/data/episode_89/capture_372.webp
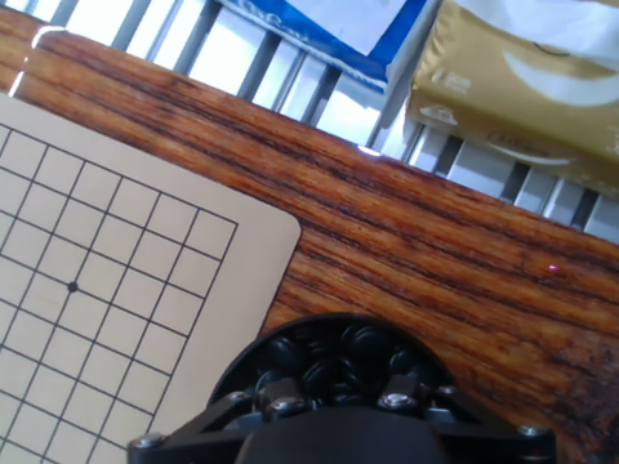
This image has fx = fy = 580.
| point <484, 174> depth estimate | 12.5 in |
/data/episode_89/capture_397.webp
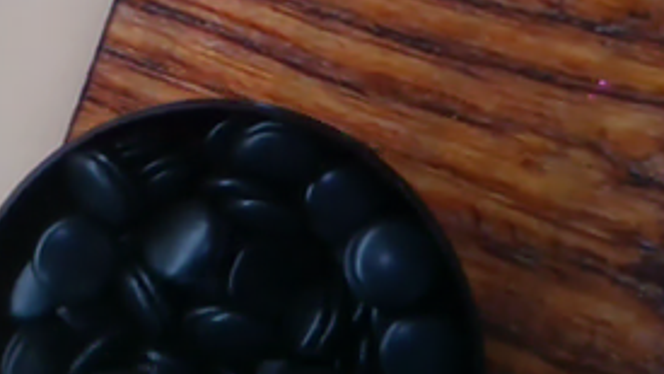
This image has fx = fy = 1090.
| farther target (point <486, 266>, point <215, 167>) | point <486, 266> |
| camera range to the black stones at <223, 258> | 10.6 in |
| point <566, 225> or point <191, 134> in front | point <191, 134> |
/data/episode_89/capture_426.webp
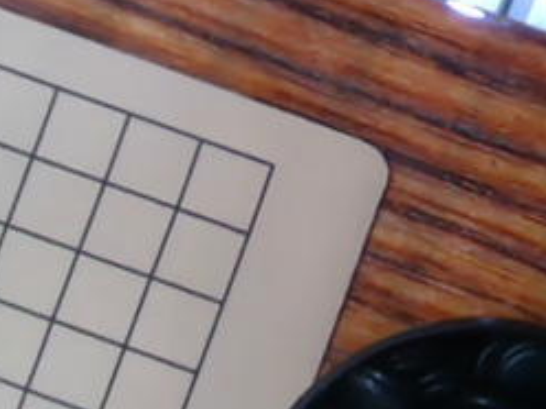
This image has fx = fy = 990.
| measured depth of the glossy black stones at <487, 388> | 10.1 in |
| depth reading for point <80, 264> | 12.7 in |
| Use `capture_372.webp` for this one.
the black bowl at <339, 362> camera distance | 10.8 in |
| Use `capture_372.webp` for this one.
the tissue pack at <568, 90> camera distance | 10.2 in |
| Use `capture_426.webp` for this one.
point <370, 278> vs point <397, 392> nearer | point <397, 392> |
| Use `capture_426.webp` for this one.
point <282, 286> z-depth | 12.2 in |
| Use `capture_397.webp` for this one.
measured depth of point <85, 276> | 10.5 in |
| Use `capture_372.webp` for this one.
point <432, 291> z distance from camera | 12.4 in |
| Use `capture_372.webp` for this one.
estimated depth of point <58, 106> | 13.6 in |
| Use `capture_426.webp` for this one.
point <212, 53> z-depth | 12.5 in |
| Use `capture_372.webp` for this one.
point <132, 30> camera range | 13.7 in |
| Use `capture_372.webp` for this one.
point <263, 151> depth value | 13.1 in |
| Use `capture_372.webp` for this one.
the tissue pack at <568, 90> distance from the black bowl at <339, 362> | 6.5 in |
